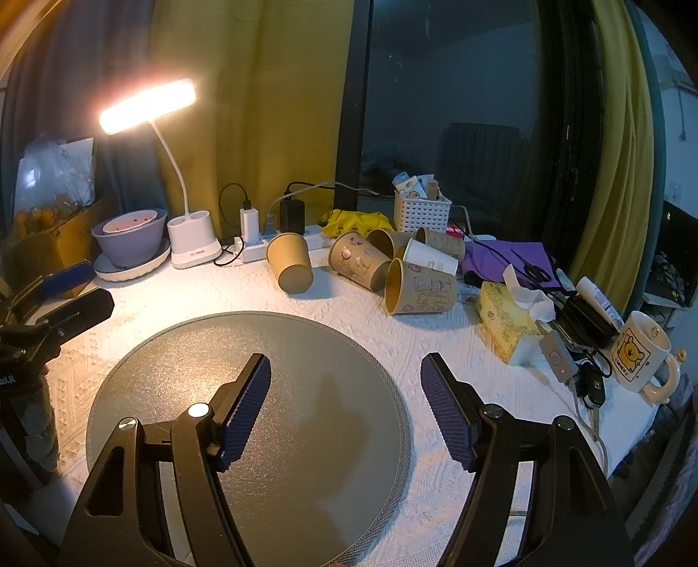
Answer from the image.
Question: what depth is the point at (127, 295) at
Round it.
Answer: 34 cm

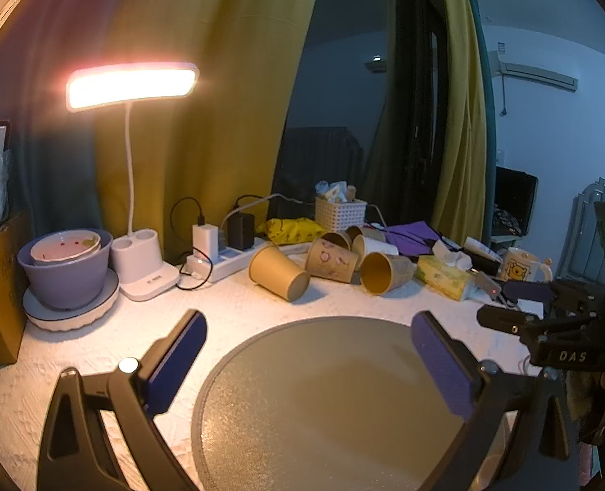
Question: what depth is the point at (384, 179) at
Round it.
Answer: 121 cm

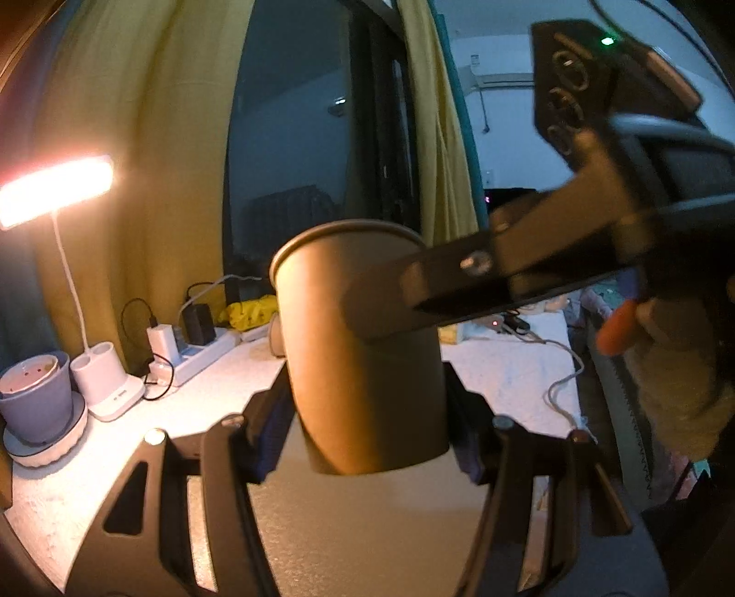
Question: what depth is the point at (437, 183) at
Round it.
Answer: 115 cm

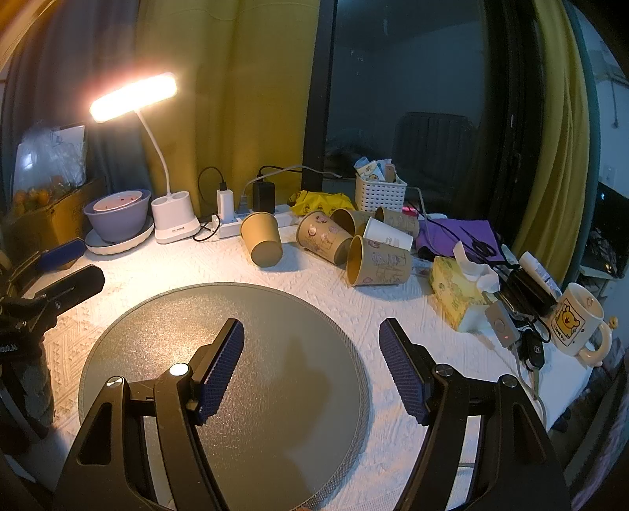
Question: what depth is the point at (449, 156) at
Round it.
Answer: 80 cm

